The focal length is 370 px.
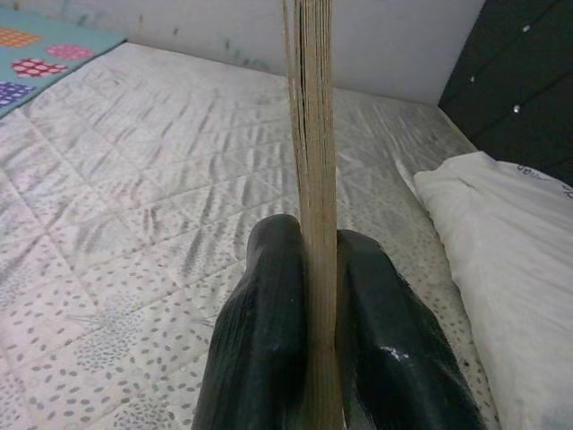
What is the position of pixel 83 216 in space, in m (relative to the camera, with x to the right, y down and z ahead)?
(-0.330, 0.002, 0.587)

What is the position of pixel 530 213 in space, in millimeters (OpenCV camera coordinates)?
(393, -3, 587)

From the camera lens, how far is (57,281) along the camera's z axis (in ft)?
1.594

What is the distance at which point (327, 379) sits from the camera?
0.248 ft

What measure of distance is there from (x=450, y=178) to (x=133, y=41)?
120.2 centimetres

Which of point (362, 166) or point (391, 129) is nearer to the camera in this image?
point (362, 166)

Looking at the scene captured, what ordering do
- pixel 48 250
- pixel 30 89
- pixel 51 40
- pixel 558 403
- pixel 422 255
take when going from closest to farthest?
pixel 558 403
pixel 48 250
pixel 422 255
pixel 30 89
pixel 51 40

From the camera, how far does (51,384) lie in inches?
15.31

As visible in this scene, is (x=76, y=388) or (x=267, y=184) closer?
(x=76, y=388)

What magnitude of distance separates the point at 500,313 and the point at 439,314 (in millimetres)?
119

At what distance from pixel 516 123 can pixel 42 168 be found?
3.807ft

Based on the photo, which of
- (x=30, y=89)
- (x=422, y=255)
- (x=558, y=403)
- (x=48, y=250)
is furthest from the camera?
(x=30, y=89)

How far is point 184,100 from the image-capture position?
1011mm

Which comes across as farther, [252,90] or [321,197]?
[252,90]

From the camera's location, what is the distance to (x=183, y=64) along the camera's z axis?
4.074ft

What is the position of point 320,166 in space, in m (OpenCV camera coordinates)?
(0.007, -0.011, 0.079)

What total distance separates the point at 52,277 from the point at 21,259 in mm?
56

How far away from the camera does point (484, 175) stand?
2.331 feet

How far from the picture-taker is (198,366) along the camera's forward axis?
1.426 ft

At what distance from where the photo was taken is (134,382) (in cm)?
40.7

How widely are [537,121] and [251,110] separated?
0.770 metres

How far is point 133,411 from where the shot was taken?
384mm

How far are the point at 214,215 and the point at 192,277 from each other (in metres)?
0.149
